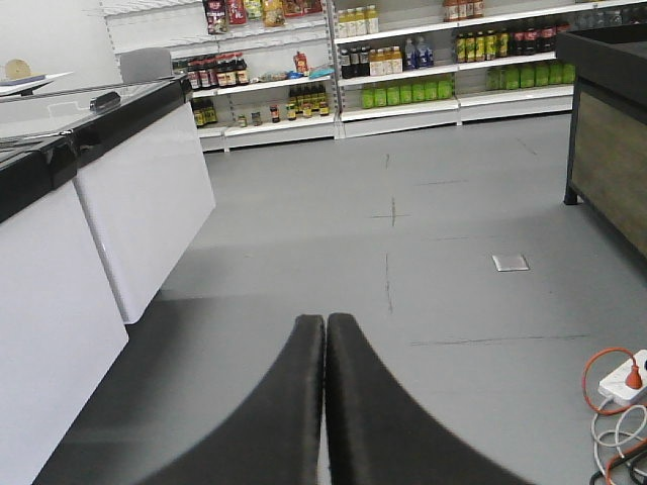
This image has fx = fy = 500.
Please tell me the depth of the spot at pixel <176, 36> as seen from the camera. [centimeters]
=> about 410.9 cm
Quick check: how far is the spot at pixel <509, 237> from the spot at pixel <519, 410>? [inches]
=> about 37.7 in
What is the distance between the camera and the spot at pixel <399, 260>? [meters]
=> about 2.064 m
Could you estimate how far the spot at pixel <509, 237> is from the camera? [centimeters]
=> about 209.9 cm
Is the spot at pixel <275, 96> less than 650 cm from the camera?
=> yes
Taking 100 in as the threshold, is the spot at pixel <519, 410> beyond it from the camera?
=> no
